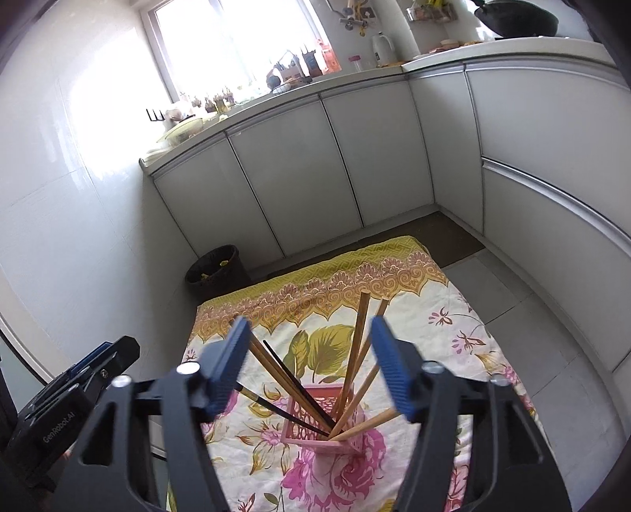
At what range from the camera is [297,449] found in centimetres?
27.7

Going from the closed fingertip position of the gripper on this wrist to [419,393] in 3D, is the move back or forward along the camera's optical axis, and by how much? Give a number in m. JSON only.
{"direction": "back", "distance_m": 0.062}

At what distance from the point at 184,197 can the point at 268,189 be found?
0.385 m

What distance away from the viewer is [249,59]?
3.739ft

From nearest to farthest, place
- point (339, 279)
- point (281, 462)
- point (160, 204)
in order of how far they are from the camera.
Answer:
point (281, 462)
point (339, 279)
point (160, 204)

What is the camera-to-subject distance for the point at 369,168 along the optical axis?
3.266 ft

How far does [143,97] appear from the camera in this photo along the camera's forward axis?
0.875 meters

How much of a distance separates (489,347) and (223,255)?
1.033 m

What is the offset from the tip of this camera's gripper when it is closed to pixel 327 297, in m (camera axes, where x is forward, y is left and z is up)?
(0.386, -0.034, -0.043)

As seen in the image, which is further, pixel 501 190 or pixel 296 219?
pixel 296 219

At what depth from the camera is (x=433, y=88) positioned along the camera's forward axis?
65.5 cm

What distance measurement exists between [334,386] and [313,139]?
91.3 centimetres

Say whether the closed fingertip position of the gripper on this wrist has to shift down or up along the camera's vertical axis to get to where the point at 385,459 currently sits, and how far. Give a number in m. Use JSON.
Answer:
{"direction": "down", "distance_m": 0.222}

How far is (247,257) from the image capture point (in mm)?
1159

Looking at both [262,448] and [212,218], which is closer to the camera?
[262,448]

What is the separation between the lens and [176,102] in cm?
121.0

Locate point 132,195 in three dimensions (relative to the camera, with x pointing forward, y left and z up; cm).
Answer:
(74.2, 70.0, 25.6)

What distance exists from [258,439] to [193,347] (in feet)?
0.983

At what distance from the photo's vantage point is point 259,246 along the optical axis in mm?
1135

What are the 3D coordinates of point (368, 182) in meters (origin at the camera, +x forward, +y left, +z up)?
(1.032, -0.258, 0.351)

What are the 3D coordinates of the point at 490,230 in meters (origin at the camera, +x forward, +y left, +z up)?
(0.728, -0.674, 0.112)

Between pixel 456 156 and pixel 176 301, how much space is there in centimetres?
123.2

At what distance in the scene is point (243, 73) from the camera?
1.184 meters

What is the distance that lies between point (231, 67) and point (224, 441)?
1821mm

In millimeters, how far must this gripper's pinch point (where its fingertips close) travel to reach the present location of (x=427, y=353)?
295

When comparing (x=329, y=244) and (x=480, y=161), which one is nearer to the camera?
(x=480, y=161)

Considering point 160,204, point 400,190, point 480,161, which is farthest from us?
point 400,190
